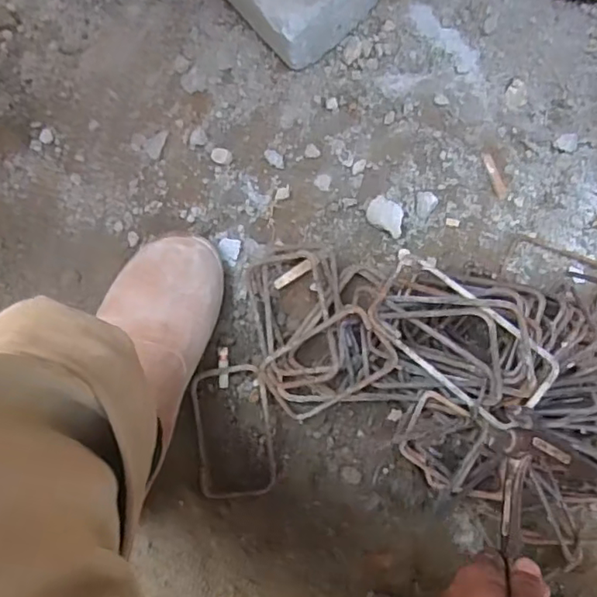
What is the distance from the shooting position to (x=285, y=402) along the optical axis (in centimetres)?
54.2

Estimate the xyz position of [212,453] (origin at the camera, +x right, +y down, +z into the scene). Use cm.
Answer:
(-8.1, 14.6, 54.6)

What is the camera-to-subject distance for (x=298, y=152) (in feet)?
1.841

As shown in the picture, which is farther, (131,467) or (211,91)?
(211,91)

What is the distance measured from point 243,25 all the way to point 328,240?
22.4cm

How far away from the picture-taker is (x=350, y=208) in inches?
22.16

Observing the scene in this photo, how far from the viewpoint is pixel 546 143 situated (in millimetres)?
558

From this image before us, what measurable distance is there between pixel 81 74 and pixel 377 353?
38.6 cm

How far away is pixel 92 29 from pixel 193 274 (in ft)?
0.868

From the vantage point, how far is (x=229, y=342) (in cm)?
54.8

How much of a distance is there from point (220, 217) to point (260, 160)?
68 mm

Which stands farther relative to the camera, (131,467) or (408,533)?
(408,533)

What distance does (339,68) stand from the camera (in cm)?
56.3

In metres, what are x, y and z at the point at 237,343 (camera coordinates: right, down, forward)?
(-0.057, 0.042, 0.548)

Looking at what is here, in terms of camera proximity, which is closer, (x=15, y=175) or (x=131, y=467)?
(x=131, y=467)

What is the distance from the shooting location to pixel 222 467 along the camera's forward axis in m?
0.546

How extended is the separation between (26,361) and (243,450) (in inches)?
13.84

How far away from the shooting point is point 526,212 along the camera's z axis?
562 millimetres

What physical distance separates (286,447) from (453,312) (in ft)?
0.702

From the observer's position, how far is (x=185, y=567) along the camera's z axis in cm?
54.2

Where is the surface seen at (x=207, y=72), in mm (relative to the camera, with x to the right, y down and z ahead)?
(-88, -217, 558)
